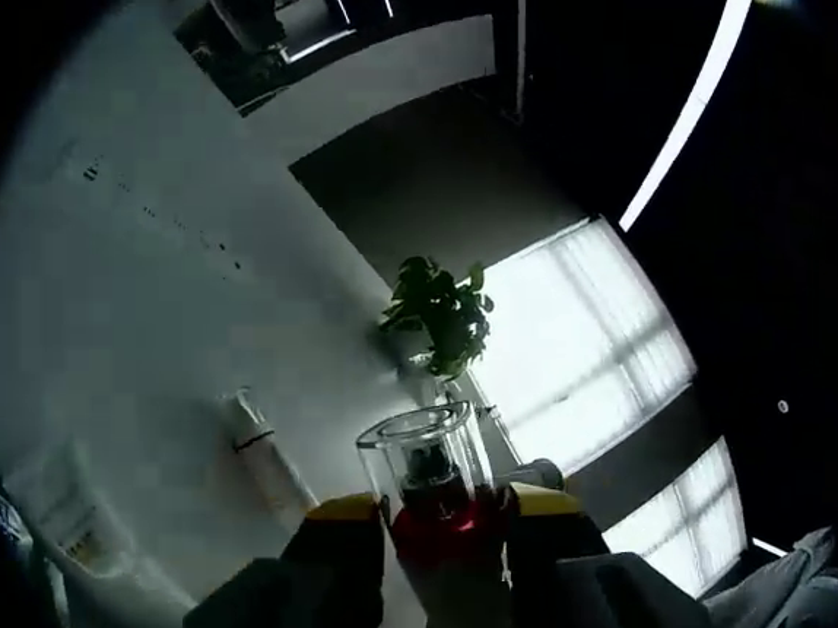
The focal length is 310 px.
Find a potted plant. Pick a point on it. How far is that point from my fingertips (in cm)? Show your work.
Where the fingertips would meet: pixel (440, 466), depth ~ 12.4 cm
Potted plant: pixel (434, 322), depth ~ 85.3 cm
Ahead = object depth - fingertip depth = 85.3 - 12.4 = 72.9 cm
Right of the fingertips ~ -3.1 cm
Down from the fingertips ~ -12.1 cm
Straight-line distance = sqrt(ahead**2 + right**2 + down**2) = sqrt(72.9**2 + (-3.1)**2 + (-12.1)**2) = 74.0 cm
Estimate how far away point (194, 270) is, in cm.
22.0
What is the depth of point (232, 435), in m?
0.190
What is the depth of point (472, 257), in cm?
245.6
